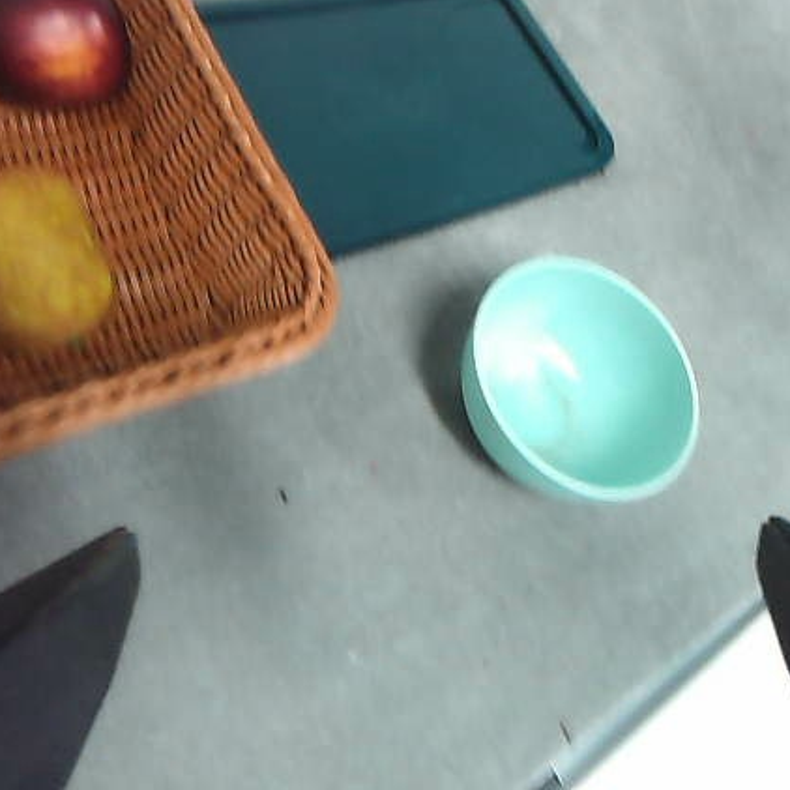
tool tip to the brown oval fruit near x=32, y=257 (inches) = 9.7
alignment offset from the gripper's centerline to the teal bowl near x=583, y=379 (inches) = right 2.7 and down 4.3
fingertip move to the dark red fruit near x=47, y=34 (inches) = left 6.6, up 2.6 and forward 10.5
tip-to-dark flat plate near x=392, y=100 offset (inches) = left 1.4, up 1.2 and forward 16.0
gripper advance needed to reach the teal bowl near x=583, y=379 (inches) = 12.5
